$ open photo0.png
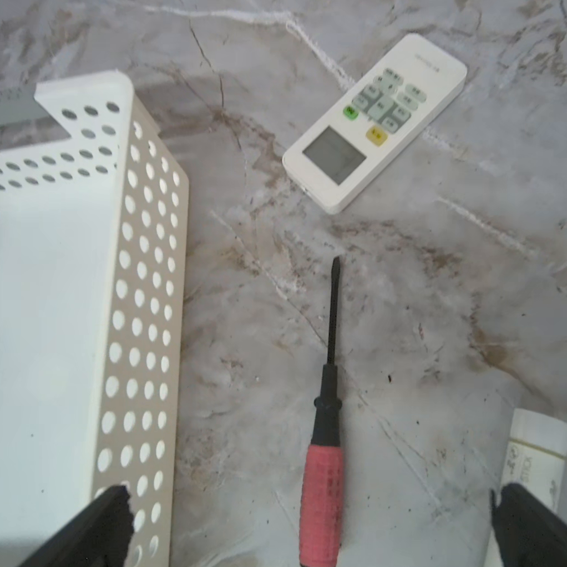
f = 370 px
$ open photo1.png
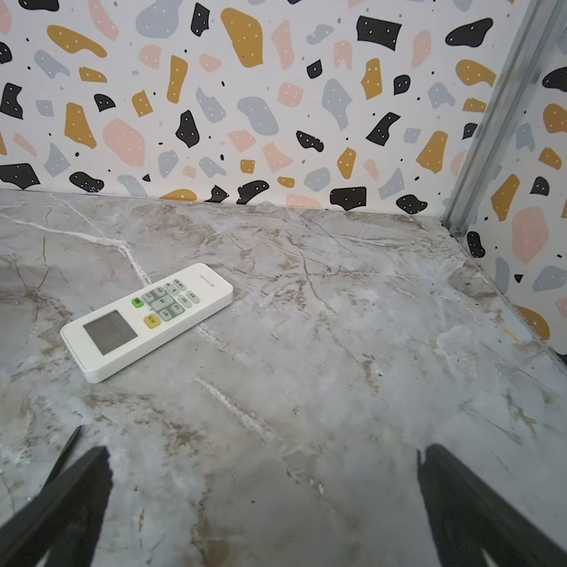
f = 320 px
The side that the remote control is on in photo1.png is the left.
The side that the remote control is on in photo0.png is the right.
